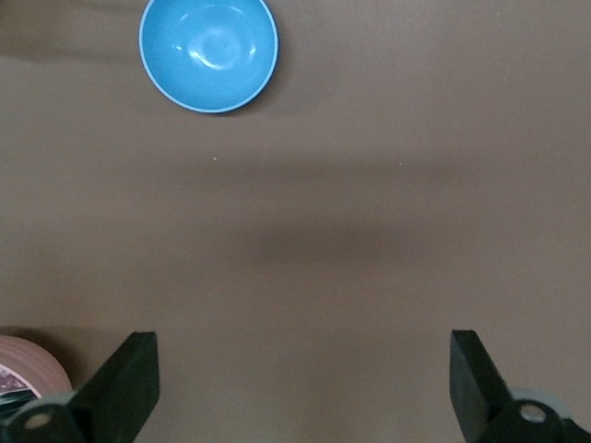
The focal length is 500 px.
Prompt: What vertical correction in the tool frame aligns the tool tip with the blue bowl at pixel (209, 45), in cm?
Response: up: 14.4

Prompt: The blue bowl: left or right of the hand?
Response: left

Prompt: Robot self-check: advance 60 cm in gripper direction; still short of the blue bowl? Write 1 for yes and 0 for no.
Response: 0

